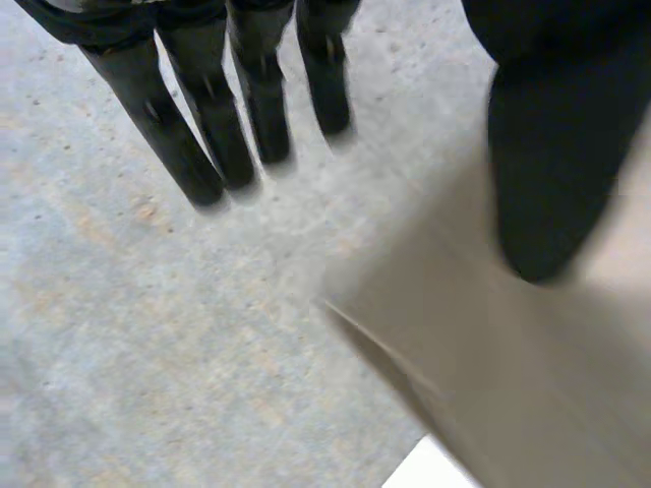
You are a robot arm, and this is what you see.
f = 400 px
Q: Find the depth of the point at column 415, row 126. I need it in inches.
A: Approx. 19.7 inches
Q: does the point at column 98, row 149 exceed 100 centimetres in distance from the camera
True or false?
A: False
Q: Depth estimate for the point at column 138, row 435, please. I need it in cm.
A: Approx. 42.0 centimetres
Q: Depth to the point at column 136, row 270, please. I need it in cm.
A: Approx. 43.5 centimetres
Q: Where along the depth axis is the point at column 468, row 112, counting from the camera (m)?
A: Approx. 0.512 metres
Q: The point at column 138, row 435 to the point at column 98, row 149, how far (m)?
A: Approx. 0.314 metres
